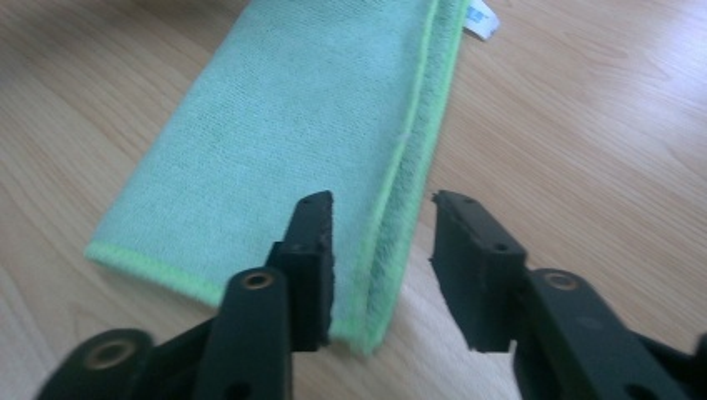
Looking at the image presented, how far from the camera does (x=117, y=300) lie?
0.15m

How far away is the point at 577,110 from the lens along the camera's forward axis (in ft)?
0.63

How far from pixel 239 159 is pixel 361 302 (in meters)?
0.09

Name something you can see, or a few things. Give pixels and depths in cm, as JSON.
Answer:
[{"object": "white label", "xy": [482, 17], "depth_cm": 22.5}]

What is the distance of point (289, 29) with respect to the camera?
0.721ft

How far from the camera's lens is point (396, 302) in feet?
0.48

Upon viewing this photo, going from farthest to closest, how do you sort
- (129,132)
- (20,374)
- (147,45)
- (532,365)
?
(147,45) > (129,132) > (20,374) > (532,365)

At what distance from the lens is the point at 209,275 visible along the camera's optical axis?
150 mm

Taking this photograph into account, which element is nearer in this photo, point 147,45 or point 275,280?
point 275,280

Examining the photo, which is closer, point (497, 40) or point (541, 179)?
point (541, 179)

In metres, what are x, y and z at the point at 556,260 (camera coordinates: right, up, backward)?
(0.087, -0.026, -0.154)

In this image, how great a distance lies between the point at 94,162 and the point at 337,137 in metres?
0.12

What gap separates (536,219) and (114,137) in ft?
0.69

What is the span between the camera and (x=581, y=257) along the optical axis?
0.506ft

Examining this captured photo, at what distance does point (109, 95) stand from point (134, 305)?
121 mm

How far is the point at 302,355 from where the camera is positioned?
5.40 inches

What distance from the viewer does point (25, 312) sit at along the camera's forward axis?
0.14 m

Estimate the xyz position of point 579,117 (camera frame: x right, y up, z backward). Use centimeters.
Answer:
(11.9, 4.3, -18.9)
